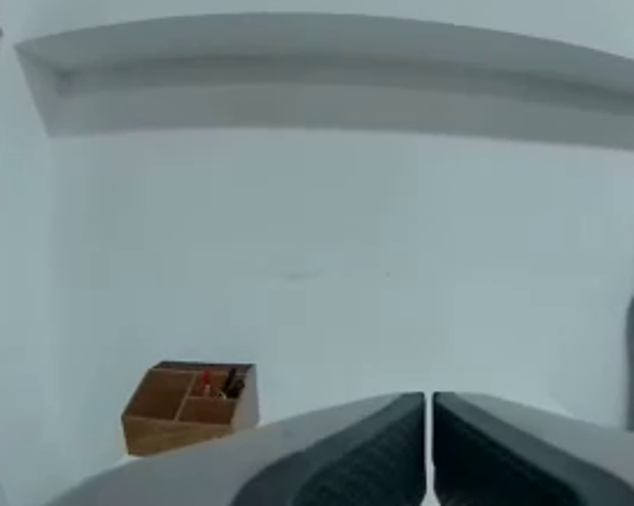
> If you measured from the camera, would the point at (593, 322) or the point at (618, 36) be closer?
point at (618, 36)
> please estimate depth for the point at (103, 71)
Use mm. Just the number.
716
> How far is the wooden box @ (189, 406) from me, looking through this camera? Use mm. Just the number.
587
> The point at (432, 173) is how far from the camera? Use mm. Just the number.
656
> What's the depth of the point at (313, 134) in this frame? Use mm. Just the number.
677
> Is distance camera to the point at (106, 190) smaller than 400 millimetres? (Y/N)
N
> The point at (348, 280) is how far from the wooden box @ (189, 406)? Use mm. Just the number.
353
